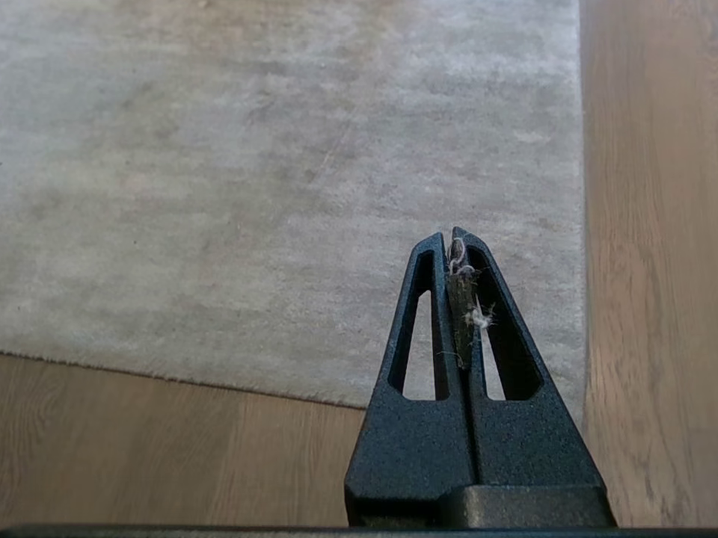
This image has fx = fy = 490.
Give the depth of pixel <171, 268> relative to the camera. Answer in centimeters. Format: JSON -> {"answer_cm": 81.8}
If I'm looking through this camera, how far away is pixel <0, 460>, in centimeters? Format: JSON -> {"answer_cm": 71.0}
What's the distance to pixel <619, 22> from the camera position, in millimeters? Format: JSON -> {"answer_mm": 1048}
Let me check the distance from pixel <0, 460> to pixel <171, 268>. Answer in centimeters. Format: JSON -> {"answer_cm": 34.4}
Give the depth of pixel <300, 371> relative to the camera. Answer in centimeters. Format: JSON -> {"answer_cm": 72.2}
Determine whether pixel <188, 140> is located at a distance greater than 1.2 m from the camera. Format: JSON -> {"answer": false}
